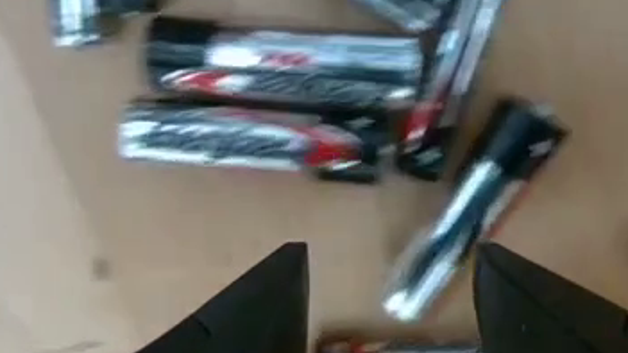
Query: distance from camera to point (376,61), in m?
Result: 0.103
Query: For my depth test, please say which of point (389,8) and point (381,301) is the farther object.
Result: point (381,301)
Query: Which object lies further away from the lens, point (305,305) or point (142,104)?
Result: point (142,104)
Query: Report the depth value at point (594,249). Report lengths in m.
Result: 0.120
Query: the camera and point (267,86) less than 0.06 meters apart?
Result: nope
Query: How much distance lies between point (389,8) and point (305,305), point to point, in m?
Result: 0.053
